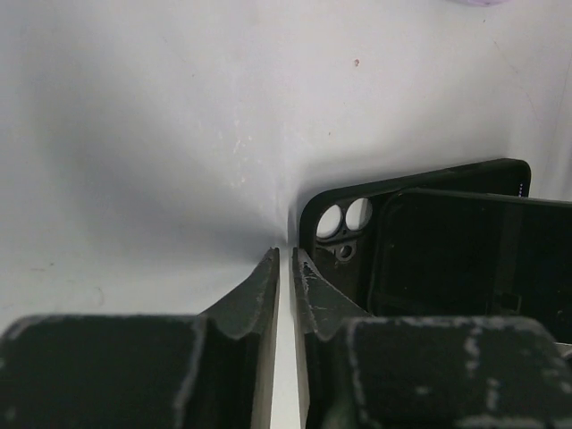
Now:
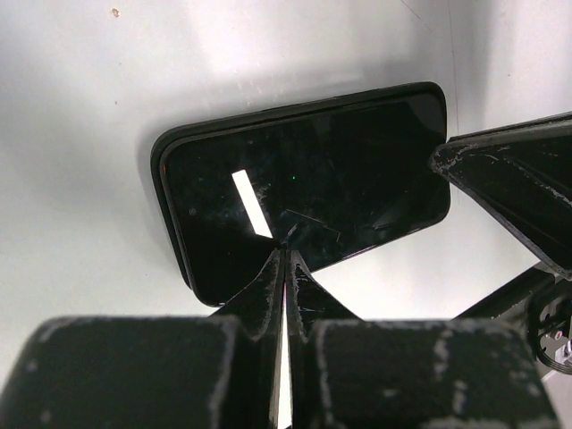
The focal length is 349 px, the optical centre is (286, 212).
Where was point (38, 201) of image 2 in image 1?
[246, 204]
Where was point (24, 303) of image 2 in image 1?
[197, 295]
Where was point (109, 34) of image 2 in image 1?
[349, 79]
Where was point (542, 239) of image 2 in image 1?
moved
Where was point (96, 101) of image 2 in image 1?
[320, 130]
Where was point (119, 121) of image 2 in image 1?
[329, 150]
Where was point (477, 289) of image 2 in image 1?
hidden
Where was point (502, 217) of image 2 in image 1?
moved
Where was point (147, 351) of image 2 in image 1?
on the gripper
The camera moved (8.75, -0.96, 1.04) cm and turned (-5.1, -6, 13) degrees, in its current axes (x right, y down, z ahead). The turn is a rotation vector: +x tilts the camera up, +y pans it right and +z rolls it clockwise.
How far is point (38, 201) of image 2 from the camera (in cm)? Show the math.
In image 1: (246, 204)
Lens distortion: small
With the camera's turn undone = (246, 204) rotated by (5.1, 6, -13) degrees = (278, 178)
Shift in x = 278 - 38 = 240 px
Pixels from centre = 278 - 286 = -8 px
Depth = (focal length * move right - pixels from centre * move ahead) / shift = (349 * 8.75 - (-8) * 1.04) / 240 = (3053.75 - (-8.32)) / 240 = 3062.07 / 240 = 12.8 cm
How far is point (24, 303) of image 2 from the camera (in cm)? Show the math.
In image 1: (197, 295)
Lens distortion: small
With the camera's turn undone = (197, 295) rotated by (5.1, 6, -13) degrees = (253, 275)
Shift in x = 253 - 24 = 229 px
Pixels from centre = 253 - 286 = -33 px
Depth = (focal length * move right - pixels from centre * move ahead) / shift = (349 * 8.75 - (-33) * 1.04) / 229 = (3053.75 - (-34.32)) / 229 = 3088.07 / 229 = 13.5 cm
